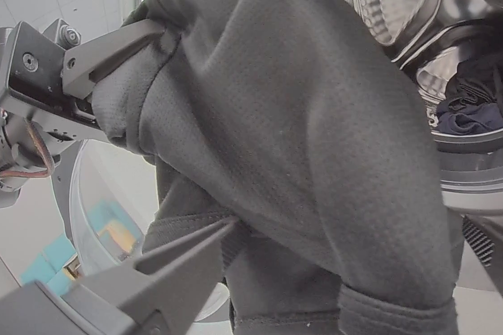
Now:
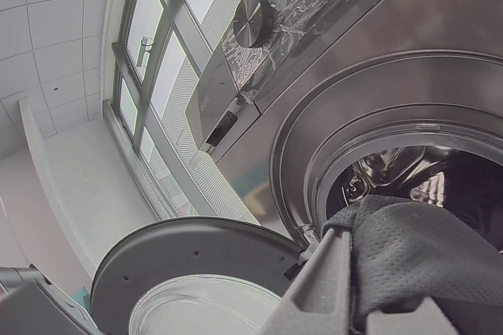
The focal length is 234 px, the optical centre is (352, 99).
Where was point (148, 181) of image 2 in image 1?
hidden
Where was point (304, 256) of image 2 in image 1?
hidden
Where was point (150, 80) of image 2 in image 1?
out of view
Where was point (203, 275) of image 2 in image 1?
hidden
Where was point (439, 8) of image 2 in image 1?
out of view
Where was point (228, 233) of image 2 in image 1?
hidden
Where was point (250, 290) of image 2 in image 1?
hidden
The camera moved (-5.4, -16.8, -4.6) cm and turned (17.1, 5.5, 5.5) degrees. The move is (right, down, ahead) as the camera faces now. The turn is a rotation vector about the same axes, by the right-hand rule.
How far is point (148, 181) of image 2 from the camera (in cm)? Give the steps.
Same point in image 1: hidden, so can't triangulate
Depth by eye ≈ 259.6 cm
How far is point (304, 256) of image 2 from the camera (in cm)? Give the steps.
Same point in image 1: hidden, so can't triangulate
Depth by eye ≈ 32.4 cm
